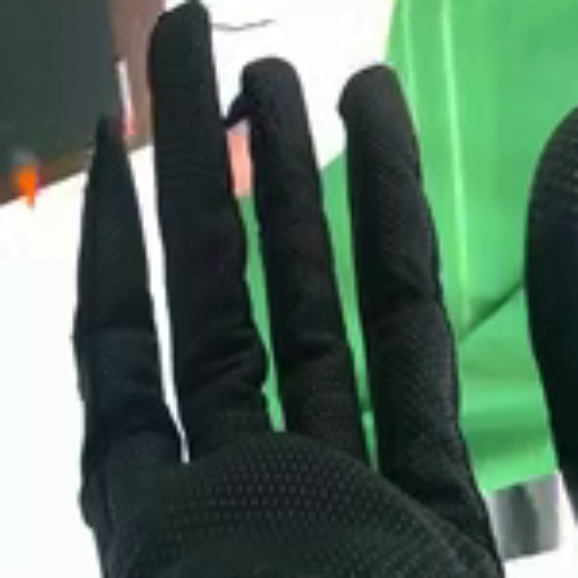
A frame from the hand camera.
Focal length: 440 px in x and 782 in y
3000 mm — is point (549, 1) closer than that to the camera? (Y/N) Y.
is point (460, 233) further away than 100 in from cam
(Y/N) N.
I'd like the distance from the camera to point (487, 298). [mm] 1504 mm.
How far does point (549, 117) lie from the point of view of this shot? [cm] 138.6 cm.
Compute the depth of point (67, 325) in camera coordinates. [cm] 24.9 cm.
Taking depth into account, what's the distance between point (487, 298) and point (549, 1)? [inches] 22.1 in.
